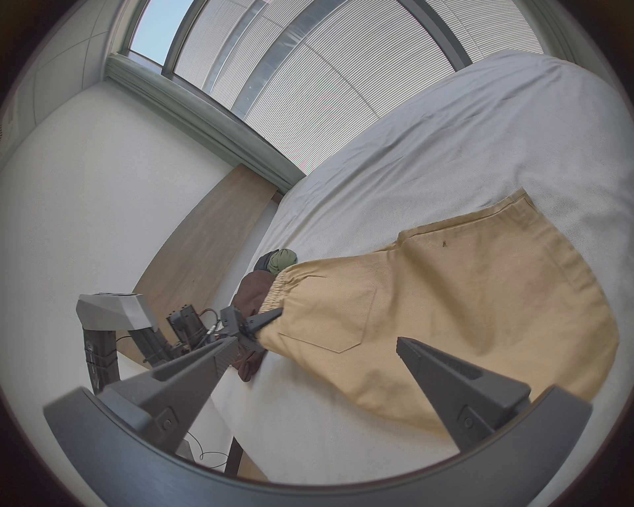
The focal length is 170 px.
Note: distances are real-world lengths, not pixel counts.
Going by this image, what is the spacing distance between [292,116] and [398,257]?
1291mm

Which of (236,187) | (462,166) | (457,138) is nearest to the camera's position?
(462,166)

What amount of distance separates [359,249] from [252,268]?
2.190 ft

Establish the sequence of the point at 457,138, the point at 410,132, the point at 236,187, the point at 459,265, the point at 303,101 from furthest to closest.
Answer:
1. the point at 236,187
2. the point at 303,101
3. the point at 410,132
4. the point at 457,138
5. the point at 459,265

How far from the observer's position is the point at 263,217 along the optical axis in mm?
1277

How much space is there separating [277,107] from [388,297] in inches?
54.69

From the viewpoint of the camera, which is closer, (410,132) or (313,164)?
(410,132)

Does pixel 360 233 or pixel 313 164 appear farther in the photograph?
pixel 313 164

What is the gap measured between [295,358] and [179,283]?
878 mm

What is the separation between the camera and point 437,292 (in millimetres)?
167

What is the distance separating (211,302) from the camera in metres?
0.823

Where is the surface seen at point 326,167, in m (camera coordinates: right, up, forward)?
(0.061, 0.521, 0.971)

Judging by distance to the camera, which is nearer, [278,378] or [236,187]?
[278,378]

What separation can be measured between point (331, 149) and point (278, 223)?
711mm

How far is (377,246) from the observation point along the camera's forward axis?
12.28 inches

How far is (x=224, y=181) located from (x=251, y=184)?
0.218 meters

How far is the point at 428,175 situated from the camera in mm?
298

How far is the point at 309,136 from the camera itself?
1116 mm

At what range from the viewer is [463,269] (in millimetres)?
153

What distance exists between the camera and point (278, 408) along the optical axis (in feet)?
0.819

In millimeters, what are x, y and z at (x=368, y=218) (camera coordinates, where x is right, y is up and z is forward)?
(119, 80, 378)

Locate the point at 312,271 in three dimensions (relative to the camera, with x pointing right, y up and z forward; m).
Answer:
(-0.007, -0.032, 0.318)

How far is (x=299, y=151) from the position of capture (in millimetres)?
1216
